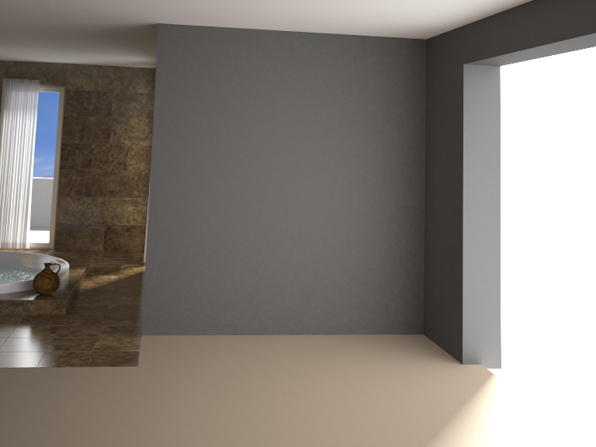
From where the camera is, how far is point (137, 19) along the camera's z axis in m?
5.12

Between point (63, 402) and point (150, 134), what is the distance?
17.7 ft

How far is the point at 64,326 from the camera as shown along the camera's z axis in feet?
18.8

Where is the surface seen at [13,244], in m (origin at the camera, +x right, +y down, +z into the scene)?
(-3.72, 0.28, 8.90)

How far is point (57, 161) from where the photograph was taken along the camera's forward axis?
29.5ft

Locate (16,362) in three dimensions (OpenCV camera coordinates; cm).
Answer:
(-192, 93, 482)

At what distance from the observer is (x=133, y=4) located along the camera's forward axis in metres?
4.51

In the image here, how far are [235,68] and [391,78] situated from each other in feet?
4.46

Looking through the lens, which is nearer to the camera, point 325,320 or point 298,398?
point 298,398

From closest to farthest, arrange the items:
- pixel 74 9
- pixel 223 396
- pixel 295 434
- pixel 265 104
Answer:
pixel 295 434
pixel 223 396
pixel 74 9
pixel 265 104

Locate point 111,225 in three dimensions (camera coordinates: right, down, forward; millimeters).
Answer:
(-2509, 27, 9163)

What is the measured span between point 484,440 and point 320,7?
9.05 feet

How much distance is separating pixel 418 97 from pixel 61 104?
5313 mm

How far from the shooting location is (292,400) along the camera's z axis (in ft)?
14.6

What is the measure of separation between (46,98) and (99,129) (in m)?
16.0

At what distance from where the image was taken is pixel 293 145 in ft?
18.5

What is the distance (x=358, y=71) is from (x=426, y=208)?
1.30 metres

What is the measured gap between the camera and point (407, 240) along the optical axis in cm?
593

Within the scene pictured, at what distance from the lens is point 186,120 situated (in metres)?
5.44

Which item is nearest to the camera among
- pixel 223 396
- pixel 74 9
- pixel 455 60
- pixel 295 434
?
pixel 295 434

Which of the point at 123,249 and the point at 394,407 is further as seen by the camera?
the point at 123,249

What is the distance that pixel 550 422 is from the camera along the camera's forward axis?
4364 millimetres

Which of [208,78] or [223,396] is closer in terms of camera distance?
[223,396]
